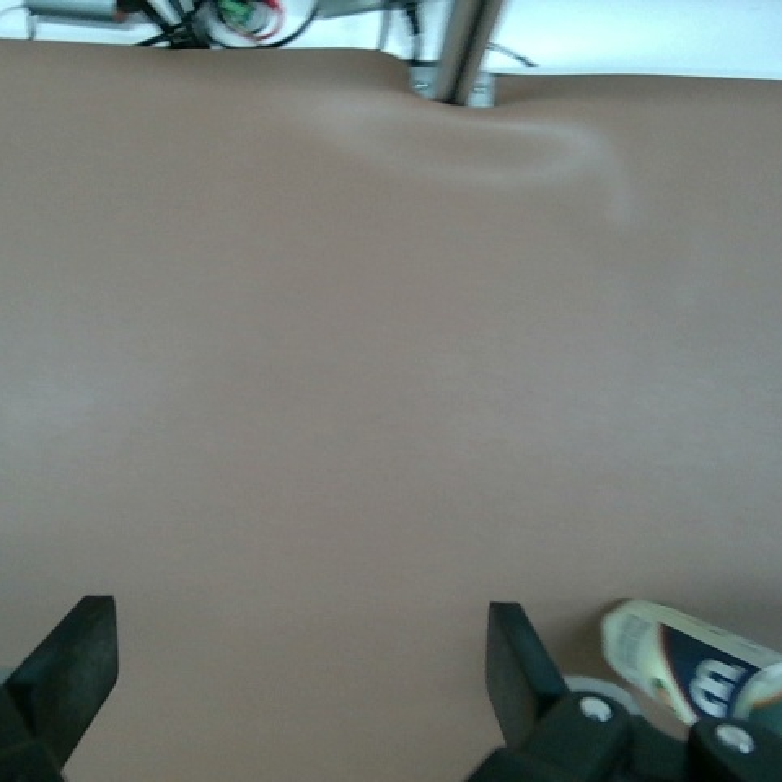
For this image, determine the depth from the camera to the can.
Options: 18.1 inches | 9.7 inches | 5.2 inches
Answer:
18.1 inches
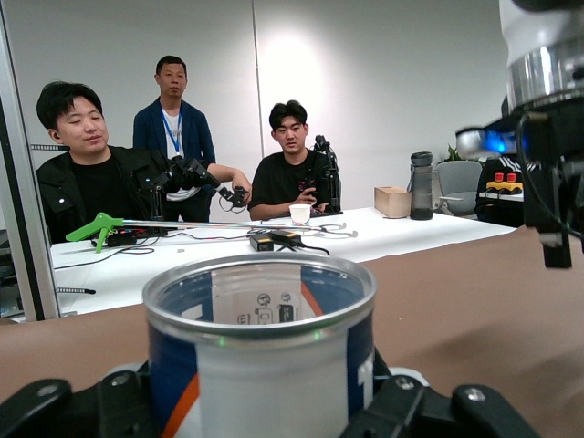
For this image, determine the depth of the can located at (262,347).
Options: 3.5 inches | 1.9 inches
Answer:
3.5 inches
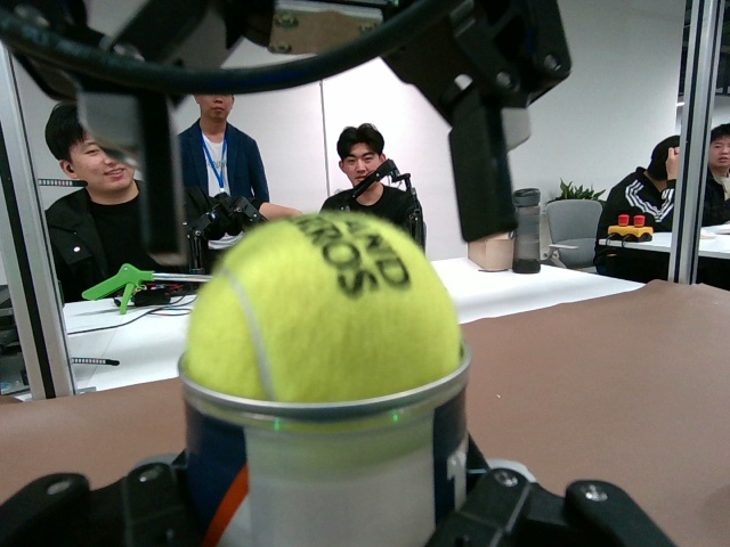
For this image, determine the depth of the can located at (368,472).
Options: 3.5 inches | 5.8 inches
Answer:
3.5 inches
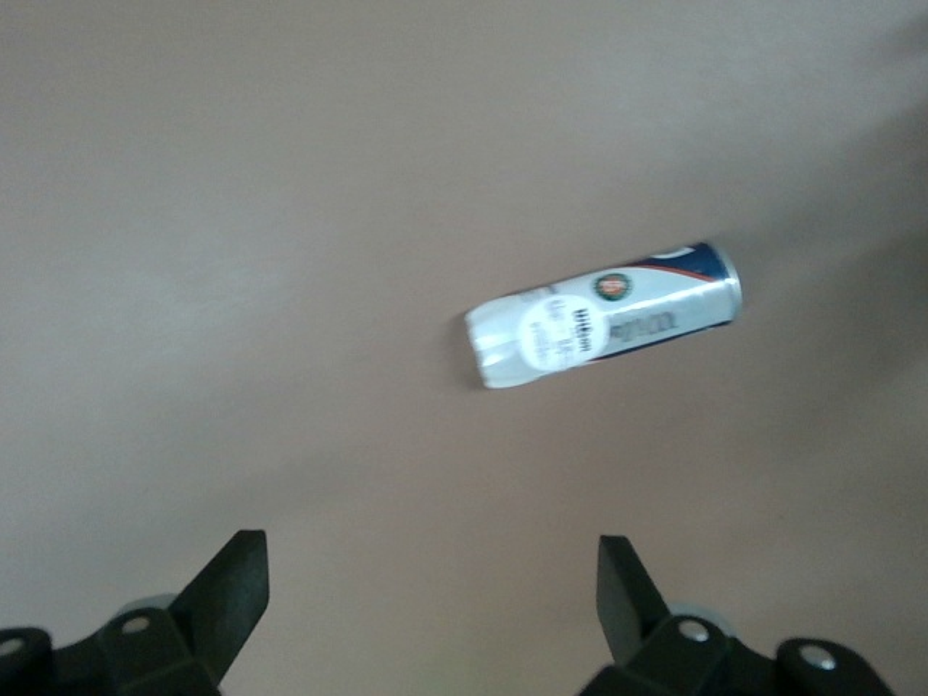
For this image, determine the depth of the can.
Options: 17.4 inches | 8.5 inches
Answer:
17.4 inches
